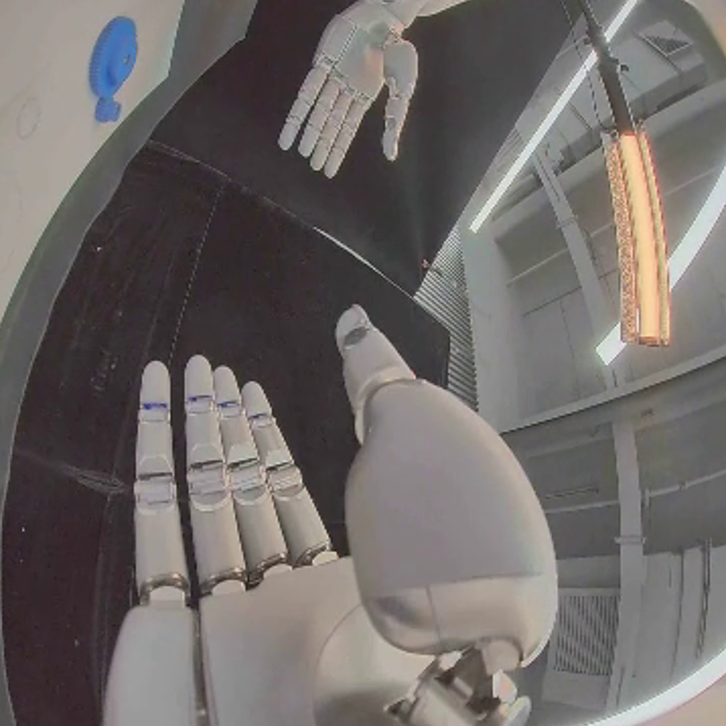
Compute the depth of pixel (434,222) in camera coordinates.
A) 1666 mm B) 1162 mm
B) 1162 mm
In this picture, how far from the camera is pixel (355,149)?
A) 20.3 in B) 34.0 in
B) 34.0 in
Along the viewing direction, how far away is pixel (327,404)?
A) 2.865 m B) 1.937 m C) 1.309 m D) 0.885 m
D) 0.885 m
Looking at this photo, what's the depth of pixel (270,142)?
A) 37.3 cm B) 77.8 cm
B) 77.8 cm
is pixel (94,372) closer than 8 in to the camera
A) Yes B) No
B) No
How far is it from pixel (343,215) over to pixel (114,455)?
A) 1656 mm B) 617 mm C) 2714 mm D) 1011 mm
D) 1011 mm
